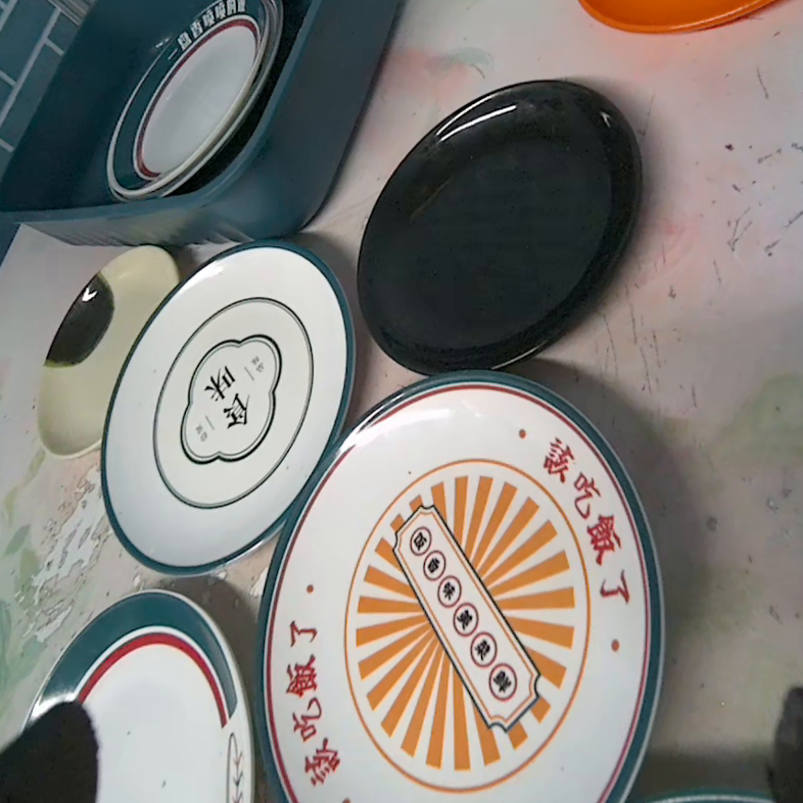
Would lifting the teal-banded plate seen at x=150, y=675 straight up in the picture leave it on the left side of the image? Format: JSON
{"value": "yes"}

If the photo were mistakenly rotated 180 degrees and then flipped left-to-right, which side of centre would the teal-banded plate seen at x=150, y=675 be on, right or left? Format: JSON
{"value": "left"}

